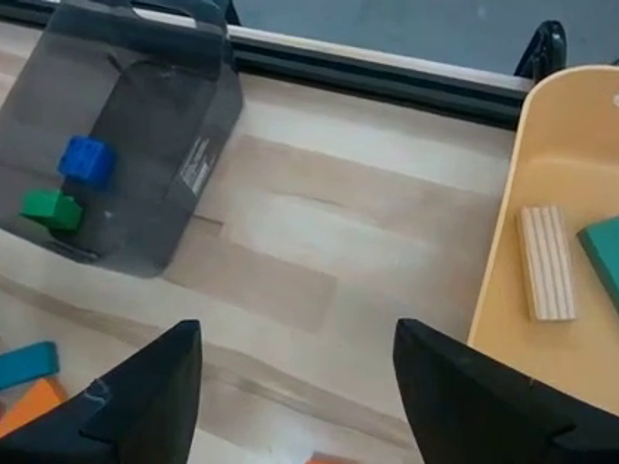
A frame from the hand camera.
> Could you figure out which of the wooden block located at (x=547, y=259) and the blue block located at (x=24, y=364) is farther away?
blue block
